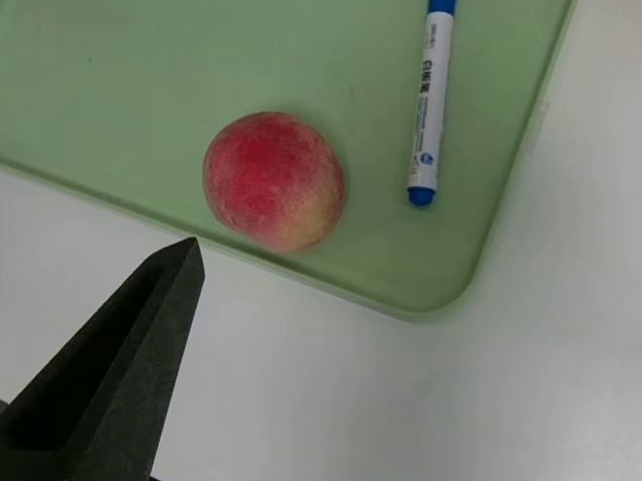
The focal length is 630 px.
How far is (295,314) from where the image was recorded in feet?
1.22

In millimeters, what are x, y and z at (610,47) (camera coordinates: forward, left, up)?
(339, -159, 106)

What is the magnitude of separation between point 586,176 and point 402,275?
0.372 ft

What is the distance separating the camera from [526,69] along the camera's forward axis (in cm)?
35.0

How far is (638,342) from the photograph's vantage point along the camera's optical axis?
308 mm

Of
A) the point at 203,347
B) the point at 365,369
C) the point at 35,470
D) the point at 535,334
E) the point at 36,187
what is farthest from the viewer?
the point at 36,187

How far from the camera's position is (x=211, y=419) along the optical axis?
0.38 metres

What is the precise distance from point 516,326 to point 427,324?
0.160ft

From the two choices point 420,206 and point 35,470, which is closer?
point 35,470

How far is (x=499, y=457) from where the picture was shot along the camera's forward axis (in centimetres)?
32.1

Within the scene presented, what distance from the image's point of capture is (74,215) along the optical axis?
43.1 centimetres

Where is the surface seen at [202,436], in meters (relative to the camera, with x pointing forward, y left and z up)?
(0.377, 0.070, -0.117)

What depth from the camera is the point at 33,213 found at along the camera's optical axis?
0.44 meters

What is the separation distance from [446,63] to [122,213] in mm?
221

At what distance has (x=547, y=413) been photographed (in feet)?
1.04

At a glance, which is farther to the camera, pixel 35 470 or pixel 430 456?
pixel 430 456

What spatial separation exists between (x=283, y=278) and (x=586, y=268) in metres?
0.17

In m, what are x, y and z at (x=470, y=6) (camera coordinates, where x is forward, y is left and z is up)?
(0.367, -0.087, 0.135)

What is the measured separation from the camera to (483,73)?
1.174 ft

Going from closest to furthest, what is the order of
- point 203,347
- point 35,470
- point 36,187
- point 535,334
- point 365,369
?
point 35,470
point 535,334
point 365,369
point 203,347
point 36,187

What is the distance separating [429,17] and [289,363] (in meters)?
0.21

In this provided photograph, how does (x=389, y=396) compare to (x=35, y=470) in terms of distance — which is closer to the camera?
(x=35, y=470)

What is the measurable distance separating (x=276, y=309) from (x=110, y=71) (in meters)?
0.20
